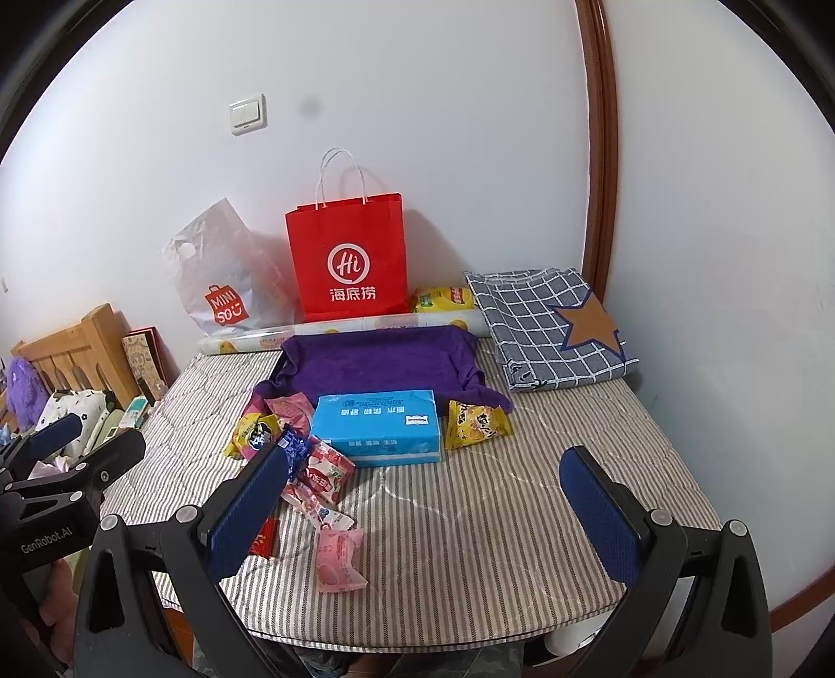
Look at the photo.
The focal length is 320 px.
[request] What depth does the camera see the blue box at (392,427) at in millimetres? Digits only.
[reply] 364
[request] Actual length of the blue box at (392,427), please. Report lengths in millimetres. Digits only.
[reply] 151
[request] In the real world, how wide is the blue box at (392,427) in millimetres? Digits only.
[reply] 94
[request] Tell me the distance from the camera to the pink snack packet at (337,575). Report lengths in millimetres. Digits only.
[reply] 246
